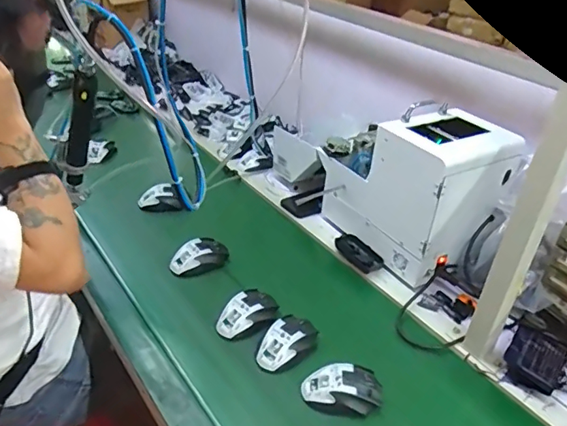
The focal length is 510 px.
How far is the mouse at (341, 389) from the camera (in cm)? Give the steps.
Edge pixels: (300, 386), (382, 393)
True size ≈ 12.2 cm
Size in the image = √((382 - 300)² + (393 - 386)²) = 82 px
Depth = focal length · true size / size in the image = 510 · 12.2 / 82 = 75.9 cm
